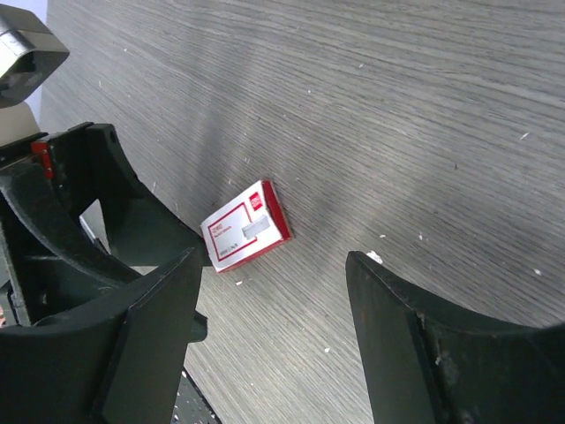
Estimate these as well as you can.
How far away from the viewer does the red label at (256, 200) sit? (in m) Roughly 0.210 metres.
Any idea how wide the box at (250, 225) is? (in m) Roughly 0.040 metres.
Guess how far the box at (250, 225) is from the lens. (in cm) Roughly 21.7 centimetres.
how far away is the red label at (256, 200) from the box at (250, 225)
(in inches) Roughly 0.7 inches.
